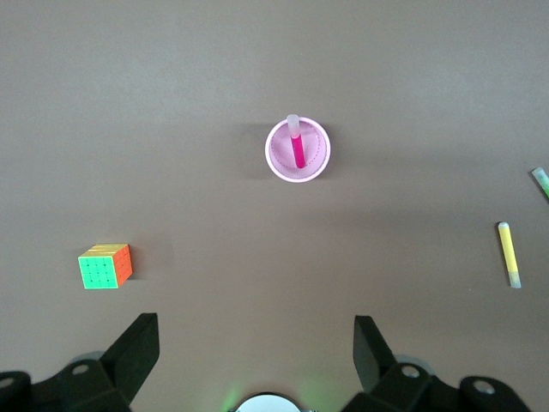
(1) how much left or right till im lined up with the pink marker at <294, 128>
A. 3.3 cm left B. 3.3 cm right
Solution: B. 3.3 cm right
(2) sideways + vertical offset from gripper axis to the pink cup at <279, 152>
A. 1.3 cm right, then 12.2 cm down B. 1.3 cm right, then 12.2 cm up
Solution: B. 1.3 cm right, then 12.2 cm up
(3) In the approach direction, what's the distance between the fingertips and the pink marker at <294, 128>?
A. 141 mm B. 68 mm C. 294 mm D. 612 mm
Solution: C. 294 mm
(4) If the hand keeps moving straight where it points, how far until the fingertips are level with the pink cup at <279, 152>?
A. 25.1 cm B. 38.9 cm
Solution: B. 38.9 cm
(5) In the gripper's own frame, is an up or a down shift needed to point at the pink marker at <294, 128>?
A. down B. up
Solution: B. up
